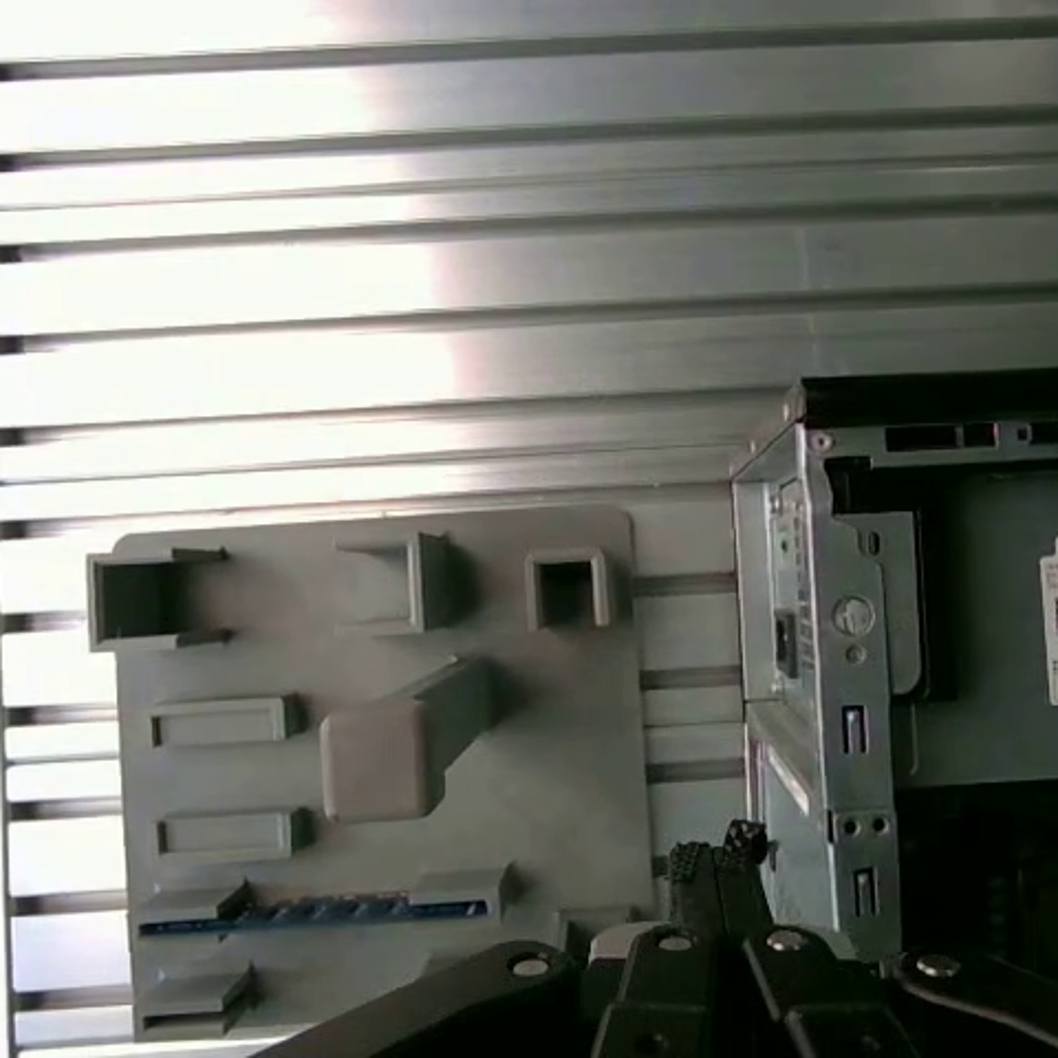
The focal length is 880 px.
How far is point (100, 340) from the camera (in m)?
0.376
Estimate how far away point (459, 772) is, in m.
0.366
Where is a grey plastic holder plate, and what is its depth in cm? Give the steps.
Pixel: (545, 792)
Endpoints: (125, 788), (642, 752)
Apparent span = √((642 - 125)² + (788 - 752)²) = 518 px
Real span ≈ 21.6 cm
Distance from the camera = focal length × real span / apparent span = 880 × 21.6 / 518 = 36.7 cm
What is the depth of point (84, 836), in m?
0.367
